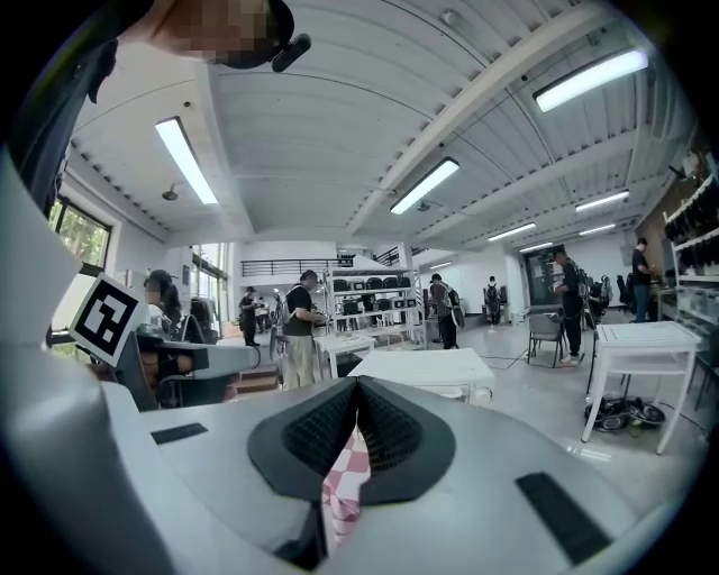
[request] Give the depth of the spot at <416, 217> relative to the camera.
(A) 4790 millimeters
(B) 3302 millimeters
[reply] (B) 3302 millimeters
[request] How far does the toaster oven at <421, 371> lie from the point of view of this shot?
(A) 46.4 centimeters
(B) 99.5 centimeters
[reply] (A) 46.4 centimeters
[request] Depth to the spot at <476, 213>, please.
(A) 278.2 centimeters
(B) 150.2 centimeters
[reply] (A) 278.2 centimeters
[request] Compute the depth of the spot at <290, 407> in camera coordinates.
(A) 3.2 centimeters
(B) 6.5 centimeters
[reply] (B) 6.5 centimeters
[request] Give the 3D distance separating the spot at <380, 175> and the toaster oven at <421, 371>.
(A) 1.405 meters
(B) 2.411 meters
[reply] (B) 2.411 meters
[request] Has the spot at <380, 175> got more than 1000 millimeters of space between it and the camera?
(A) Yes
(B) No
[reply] (A) Yes
